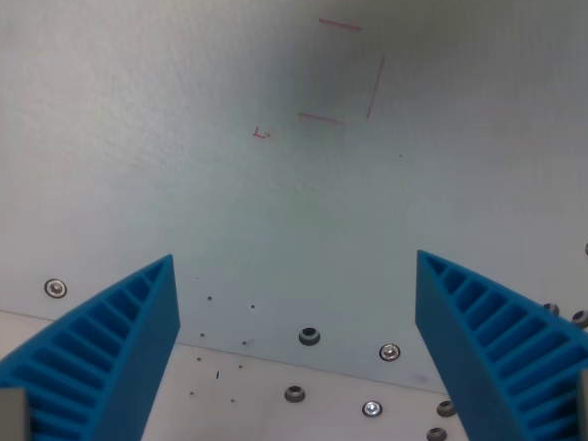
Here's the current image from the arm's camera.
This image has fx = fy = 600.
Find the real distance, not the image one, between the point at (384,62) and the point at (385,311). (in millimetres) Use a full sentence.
The straight-line distance between the point at (384,62) and the point at (385,311) is 157 millimetres.
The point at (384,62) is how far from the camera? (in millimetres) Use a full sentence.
In camera coordinates, the point at (384,62) has a depth of 328 millimetres.
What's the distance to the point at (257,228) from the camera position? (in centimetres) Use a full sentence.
In camera coordinates, the point at (257,228) has a depth of 36.7 centimetres.
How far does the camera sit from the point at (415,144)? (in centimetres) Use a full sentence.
From where the picture was taken, the point at (415,144) is about 34.8 centimetres away.
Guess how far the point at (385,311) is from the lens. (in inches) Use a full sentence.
Along the camera's viewing axis, the point at (385,311) is 15.4 inches out.
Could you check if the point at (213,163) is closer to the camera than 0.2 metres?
No.
